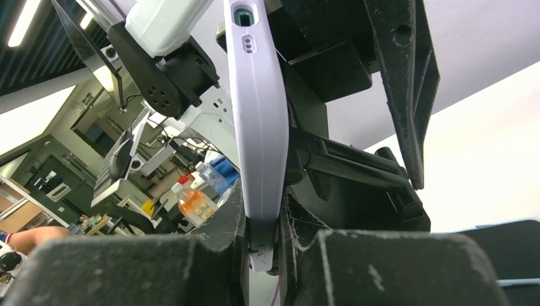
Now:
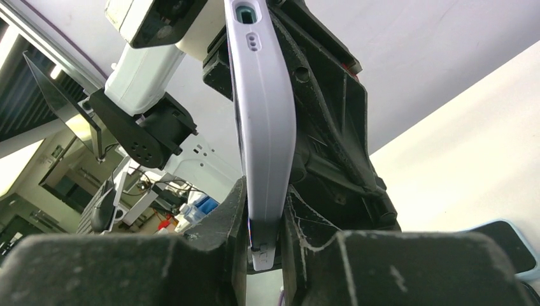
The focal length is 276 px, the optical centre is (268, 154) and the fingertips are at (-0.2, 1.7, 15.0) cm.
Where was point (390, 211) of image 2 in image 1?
[414, 202]
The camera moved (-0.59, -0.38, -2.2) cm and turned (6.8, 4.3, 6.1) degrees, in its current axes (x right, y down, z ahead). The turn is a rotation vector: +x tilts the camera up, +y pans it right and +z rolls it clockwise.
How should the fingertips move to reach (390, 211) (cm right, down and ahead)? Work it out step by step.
In image 1: (414, 202)
Lens distortion: small
With the camera's turn undone = (414, 202) rotated by (-6.8, -4.3, -6.1) degrees = (397, 219)
Parallax in y = 219 − 211 = 8 px, too small to triangulate
Depth ≈ 17.1 cm
Right of the camera = (x − centre x) × depth ÷ focal length = (390 − 268) × 17.1 ÷ 276 = 7.6 cm
Down from the camera = (y − centre y) × depth ÷ focal length = (211 − 154) × 17.1 ÷ 276 = 3.5 cm
Offset = (right, down, depth) − fingertips = (7.6, 3.5, 17.1) − (-0.2, 1.7, 15.0) = (7.8, 1.8, 2.1) cm
Between the fingers? no
